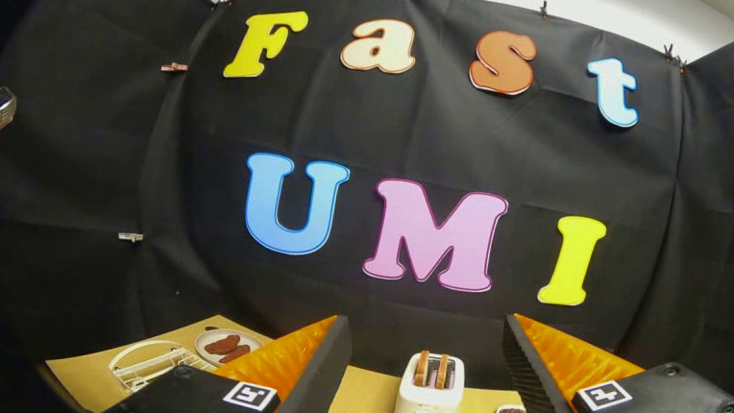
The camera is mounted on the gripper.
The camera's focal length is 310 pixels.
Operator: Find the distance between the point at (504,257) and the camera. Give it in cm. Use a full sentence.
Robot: From where the picture was taken, the point at (504,257) is about 76.6 cm away.
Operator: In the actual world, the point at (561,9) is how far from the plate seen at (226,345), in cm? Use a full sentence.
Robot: Between the point at (561,9) and the plate seen at (226,345), the distance is 164.8 cm.
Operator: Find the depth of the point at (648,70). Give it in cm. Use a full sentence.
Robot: From where the picture was taken, the point at (648,70) is about 63.9 cm away.
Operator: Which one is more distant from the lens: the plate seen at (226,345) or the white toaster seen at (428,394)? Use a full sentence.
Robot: Between the plate seen at (226,345) and the white toaster seen at (428,394), the one lying at greater depth is the plate.
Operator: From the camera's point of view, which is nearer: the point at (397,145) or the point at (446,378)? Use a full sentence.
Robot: In the comparison between the point at (397,145) and the point at (446,378), the closer to the camera is the point at (446,378).
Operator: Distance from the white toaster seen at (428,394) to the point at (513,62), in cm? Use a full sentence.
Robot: The white toaster seen at (428,394) lies at a distance from the point at (513,62) of about 98.5 cm.
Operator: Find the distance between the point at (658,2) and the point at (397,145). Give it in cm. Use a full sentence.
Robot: Going straight from the point at (658,2) to the point at (397,145) covers 146.4 cm.
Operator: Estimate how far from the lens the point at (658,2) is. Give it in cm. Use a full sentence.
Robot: Relative to the camera, the point at (658,2) sits at a depth of 61.3 cm.
